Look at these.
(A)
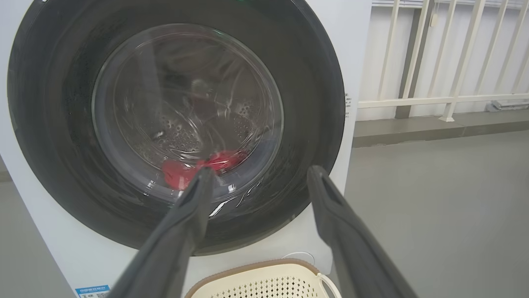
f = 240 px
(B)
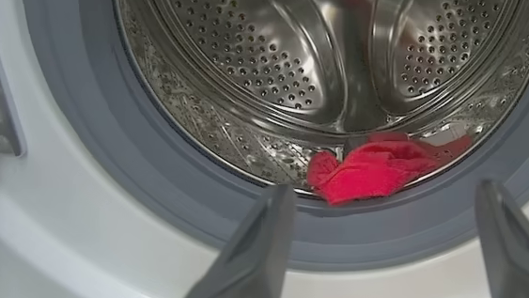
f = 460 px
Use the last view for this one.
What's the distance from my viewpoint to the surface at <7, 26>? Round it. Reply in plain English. The camera is 11 inches from the surface at <7, 26>.
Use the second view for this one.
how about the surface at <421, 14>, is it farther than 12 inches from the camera Yep
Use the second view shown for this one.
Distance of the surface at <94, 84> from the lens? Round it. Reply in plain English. About 11 inches from the camera.
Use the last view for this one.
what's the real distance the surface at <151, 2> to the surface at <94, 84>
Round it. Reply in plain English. I'd say 15 inches.
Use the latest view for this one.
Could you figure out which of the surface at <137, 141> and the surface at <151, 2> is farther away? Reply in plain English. The surface at <151, 2> is further.
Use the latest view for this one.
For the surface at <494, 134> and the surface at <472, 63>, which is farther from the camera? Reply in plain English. That would be the surface at <472, 63>.
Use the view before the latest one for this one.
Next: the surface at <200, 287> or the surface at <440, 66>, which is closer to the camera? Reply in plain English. Pretty sure it's the surface at <200, 287>.
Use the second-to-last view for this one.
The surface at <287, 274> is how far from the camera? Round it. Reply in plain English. About 21 inches.
